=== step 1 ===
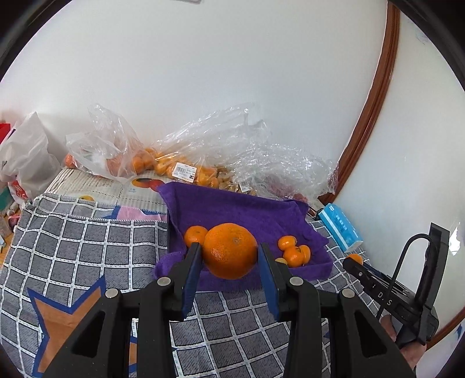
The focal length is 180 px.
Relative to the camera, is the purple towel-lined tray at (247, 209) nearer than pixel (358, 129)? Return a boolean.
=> true
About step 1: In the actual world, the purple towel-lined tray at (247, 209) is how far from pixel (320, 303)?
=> distance from the purple towel-lined tray at (247, 209) to pixel (320, 303) is roughly 35.7 centimetres
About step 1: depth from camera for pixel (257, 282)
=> Pixel (257, 282) sits 24.5 centimetres from the camera.
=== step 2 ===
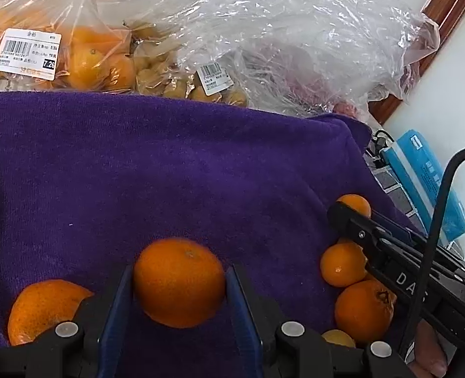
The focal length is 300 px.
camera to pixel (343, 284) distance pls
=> Pixel (343, 284) appears at a camera distance of 19.4 centimetres.
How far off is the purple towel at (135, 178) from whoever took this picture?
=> Seen from the camera, the purple towel at (135, 178) lies at a depth of 17.8 centimetres.
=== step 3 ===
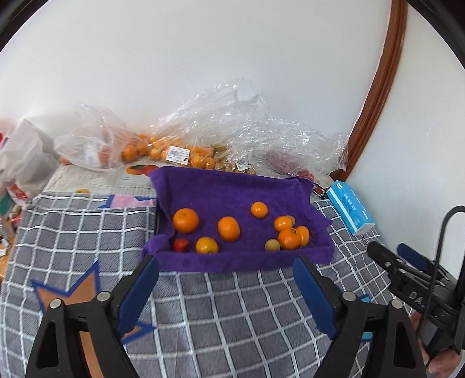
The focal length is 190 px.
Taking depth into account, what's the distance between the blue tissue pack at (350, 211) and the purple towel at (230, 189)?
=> distance from the blue tissue pack at (350, 211) to the purple towel at (230, 189) is roughly 32.1 centimetres
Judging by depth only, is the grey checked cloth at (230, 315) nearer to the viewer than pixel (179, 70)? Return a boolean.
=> true
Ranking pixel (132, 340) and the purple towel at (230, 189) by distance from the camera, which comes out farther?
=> Between pixel (132, 340) and the purple towel at (230, 189), the greater distance from the camera belongs to the purple towel at (230, 189).
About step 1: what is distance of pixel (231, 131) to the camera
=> The camera sees pixel (231, 131) at a depth of 42.6 centimetres.
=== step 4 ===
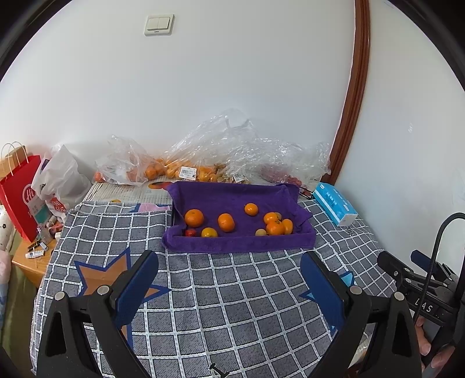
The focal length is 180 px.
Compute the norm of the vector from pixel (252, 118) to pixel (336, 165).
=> The estimated distance from pixel (336, 165) to pixel (252, 118) is 45.6 centimetres.
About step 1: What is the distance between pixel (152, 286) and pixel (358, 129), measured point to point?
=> In the real scene, pixel (152, 286) and pixel (358, 129) are separated by 84.3 centimetres, point to point.
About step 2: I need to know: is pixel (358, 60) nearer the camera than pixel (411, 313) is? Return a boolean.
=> false
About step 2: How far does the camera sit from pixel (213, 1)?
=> Relative to the camera, pixel (213, 1) sits at a depth of 22.9 centimetres.
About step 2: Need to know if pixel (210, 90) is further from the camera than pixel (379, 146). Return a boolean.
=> false
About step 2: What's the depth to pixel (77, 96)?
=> Pixel (77, 96) appears at a camera distance of 15.5 centimetres.
